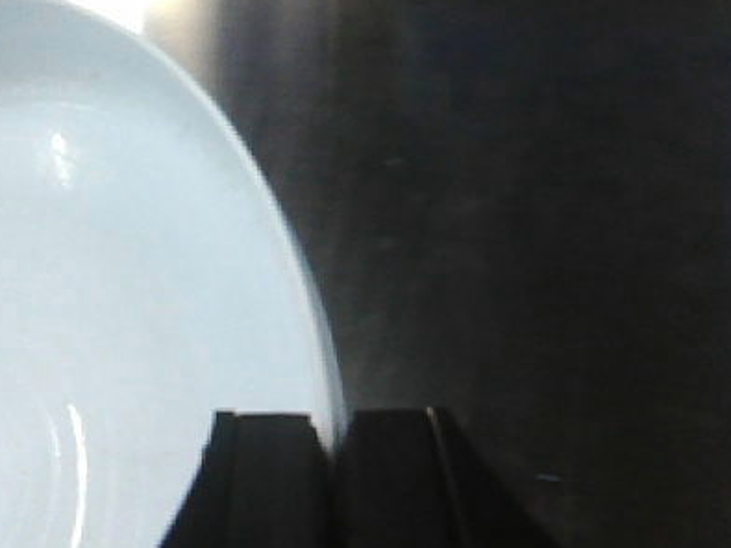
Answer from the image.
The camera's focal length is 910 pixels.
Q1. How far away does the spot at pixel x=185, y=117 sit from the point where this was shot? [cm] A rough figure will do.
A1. 15 centimeters

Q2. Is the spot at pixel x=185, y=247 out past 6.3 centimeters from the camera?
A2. Yes

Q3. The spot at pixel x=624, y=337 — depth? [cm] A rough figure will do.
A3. 28 centimeters

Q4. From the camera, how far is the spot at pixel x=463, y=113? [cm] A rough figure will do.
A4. 32 centimeters

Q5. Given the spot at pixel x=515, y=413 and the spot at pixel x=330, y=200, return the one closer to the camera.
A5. The spot at pixel x=515, y=413

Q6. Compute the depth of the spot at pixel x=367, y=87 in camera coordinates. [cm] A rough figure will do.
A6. 33 centimeters

